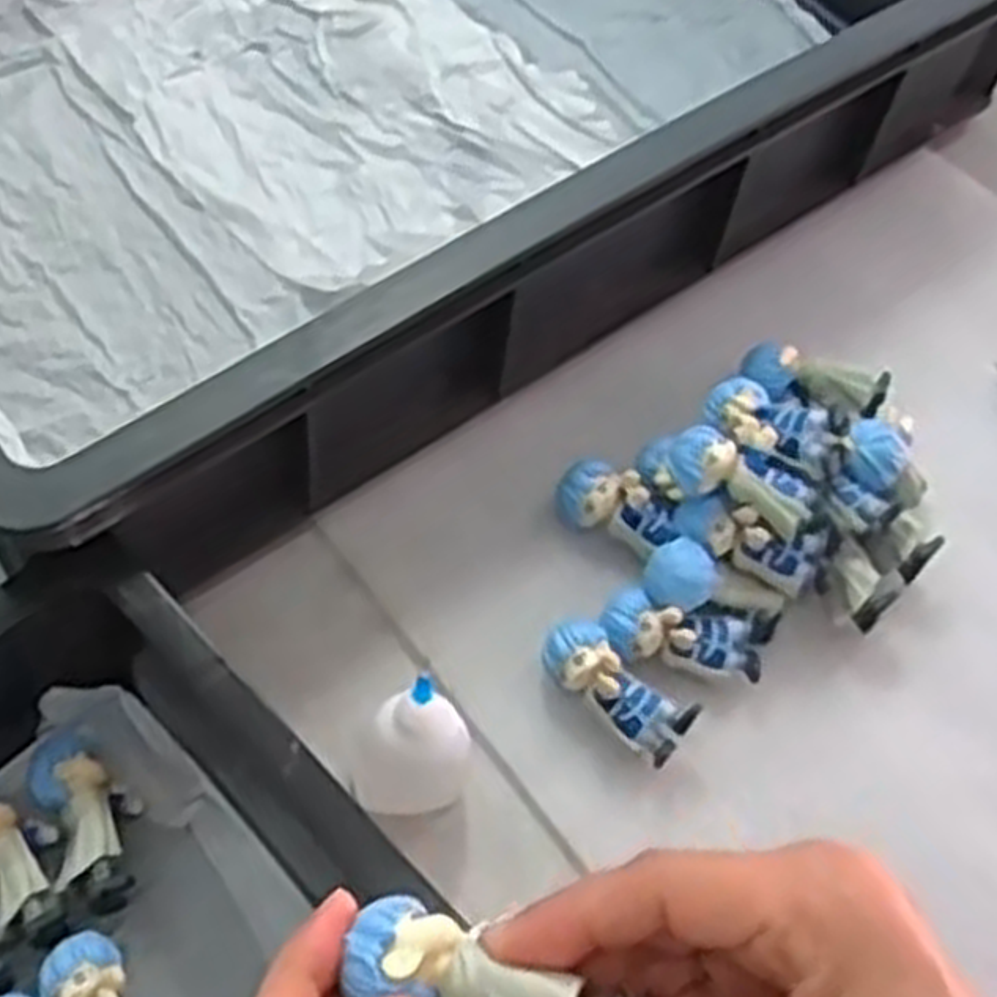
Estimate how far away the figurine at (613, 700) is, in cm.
49.8
